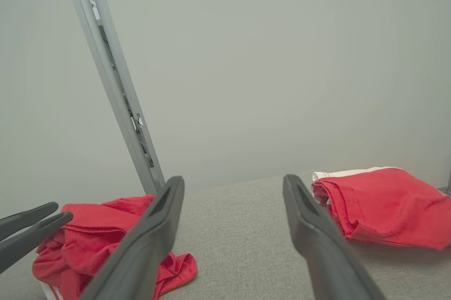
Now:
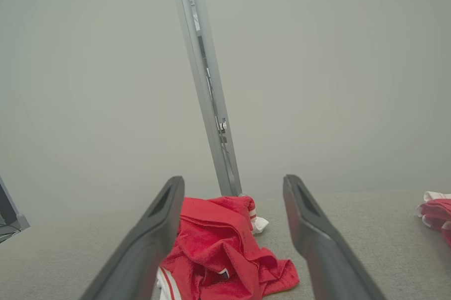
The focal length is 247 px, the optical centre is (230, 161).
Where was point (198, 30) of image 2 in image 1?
[97, 19]
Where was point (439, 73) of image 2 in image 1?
[333, 64]
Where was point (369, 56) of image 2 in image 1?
[273, 49]
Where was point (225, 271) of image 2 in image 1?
hidden
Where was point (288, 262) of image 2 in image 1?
[188, 256]
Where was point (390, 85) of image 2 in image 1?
[294, 76]
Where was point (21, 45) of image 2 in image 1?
out of view
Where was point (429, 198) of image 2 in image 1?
[316, 178]
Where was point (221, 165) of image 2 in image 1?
[141, 163]
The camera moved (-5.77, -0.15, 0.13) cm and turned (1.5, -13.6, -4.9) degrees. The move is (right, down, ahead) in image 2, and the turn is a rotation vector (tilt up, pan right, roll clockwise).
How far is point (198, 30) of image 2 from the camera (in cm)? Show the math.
Match in image 1: (97, 19)
Lens distortion: small
Corrected for the turn = (97, 19) rotated by (-1.5, 13.6, 4.9) degrees = (177, 32)
Disparity in x = 177 - 198 = -21 px
Pixels from centre = 177 - 230 = -53 px
Depth = (focal length * move right - pixels from centre * move ahead) / disparity = (247 * (-5.77) - (-53) * 0.13) / (-21) = (-1425.19 - (-6.89)) / (-21) = -1418.3 / (-21) = 67.5 cm
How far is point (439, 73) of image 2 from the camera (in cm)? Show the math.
Match in image 1: (333, 64)
Lens distortion: too large to triangulate
Depth by eye ~ 57.2 cm
